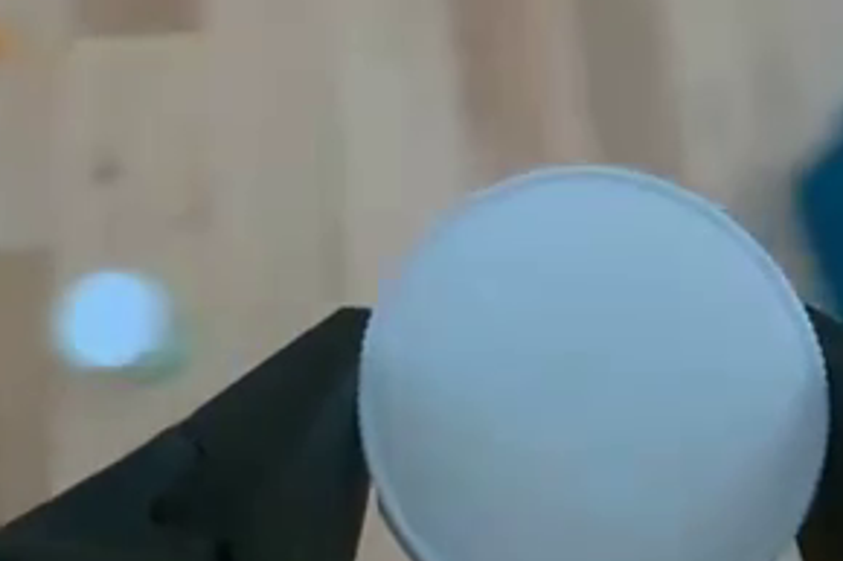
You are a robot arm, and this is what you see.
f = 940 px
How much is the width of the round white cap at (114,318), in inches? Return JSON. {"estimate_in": 1.1}
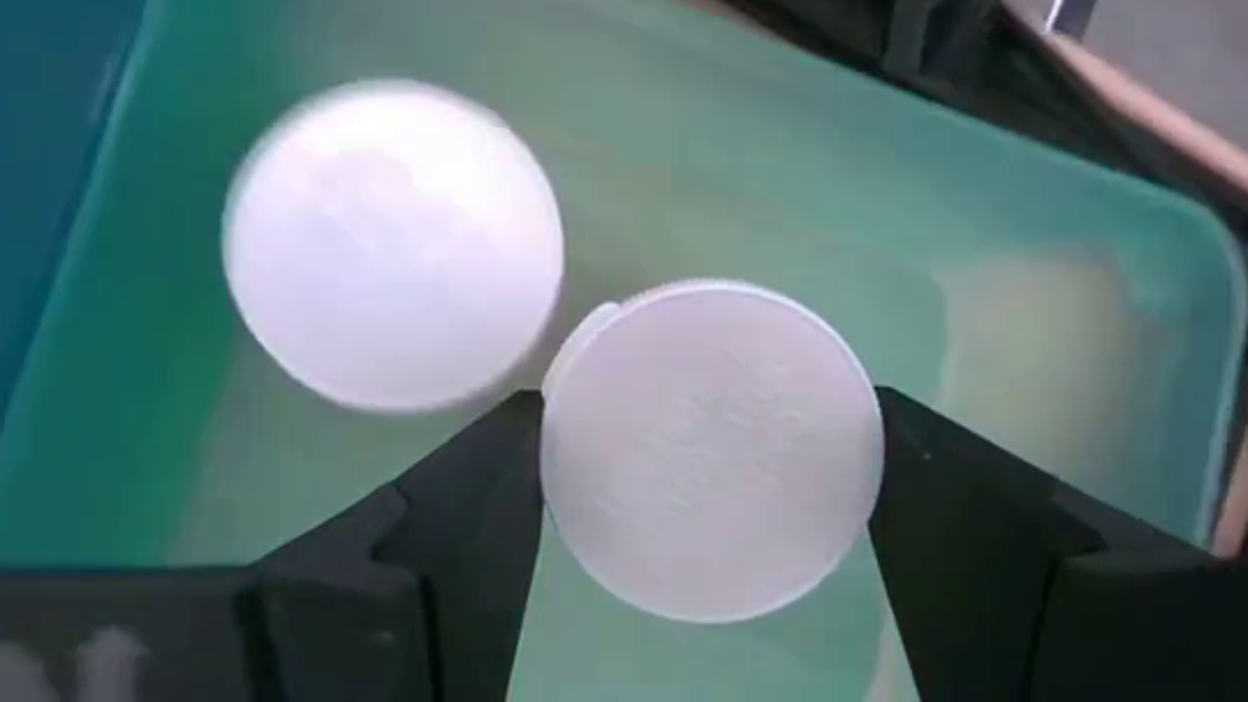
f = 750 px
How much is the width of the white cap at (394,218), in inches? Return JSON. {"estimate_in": 1.8}
